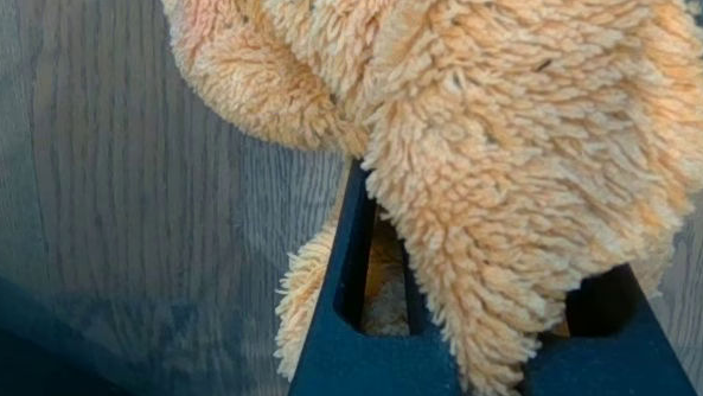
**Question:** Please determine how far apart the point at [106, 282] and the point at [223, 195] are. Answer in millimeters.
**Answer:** 104 mm.

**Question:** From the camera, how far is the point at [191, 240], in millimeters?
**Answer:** 481 mm.

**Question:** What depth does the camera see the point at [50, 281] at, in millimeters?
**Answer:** 502 mm.

